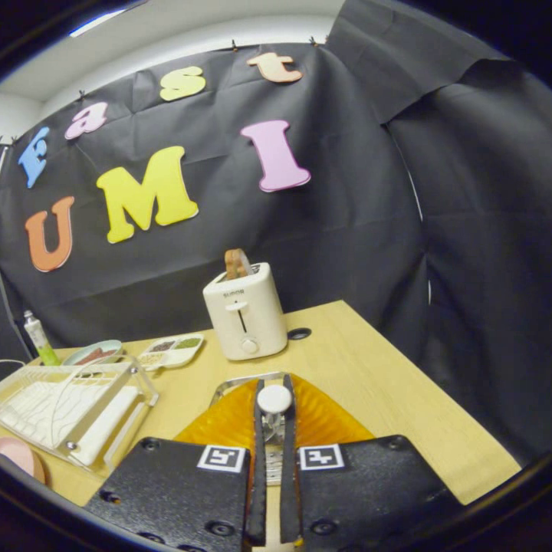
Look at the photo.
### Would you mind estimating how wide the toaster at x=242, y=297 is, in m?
0.13

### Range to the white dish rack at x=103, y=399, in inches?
9

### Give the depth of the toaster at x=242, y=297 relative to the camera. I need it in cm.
41

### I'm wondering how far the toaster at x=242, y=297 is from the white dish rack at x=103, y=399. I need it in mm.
288

